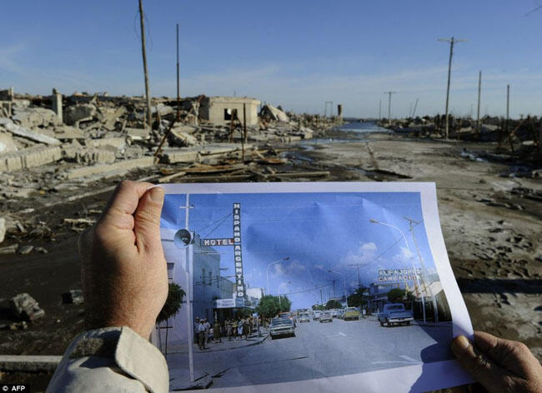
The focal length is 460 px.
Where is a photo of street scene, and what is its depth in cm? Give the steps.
Pixel: (299, 287)
Endpoints: (172, 290), (439, 282)
Size in the image = √((439 - 172)² + (290 - 282)²) = 267 px
Real size ≈ 27.8 cm
Distance = focal length × real size / size in the image = 460 × 27.8 / 267 = 47.9 cm
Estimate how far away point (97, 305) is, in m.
0.36
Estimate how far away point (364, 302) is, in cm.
48.2
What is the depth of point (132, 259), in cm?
36.6
